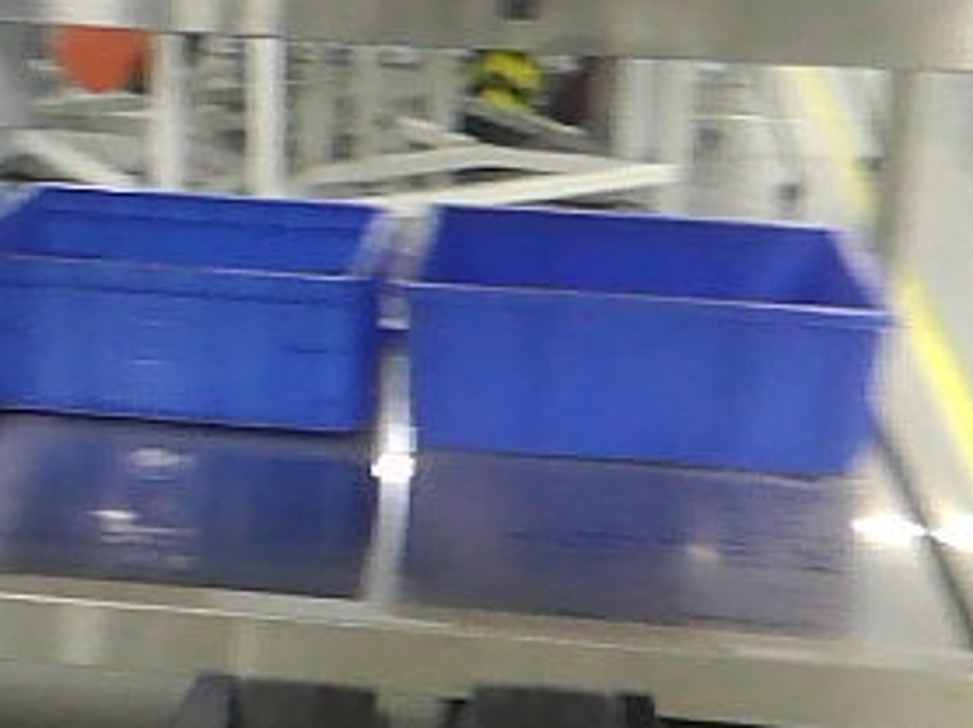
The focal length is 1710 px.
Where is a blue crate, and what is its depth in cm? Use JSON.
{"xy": [663, 341], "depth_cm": 159.1}
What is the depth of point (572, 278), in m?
1.867
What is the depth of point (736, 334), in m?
1.580
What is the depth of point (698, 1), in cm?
111.0
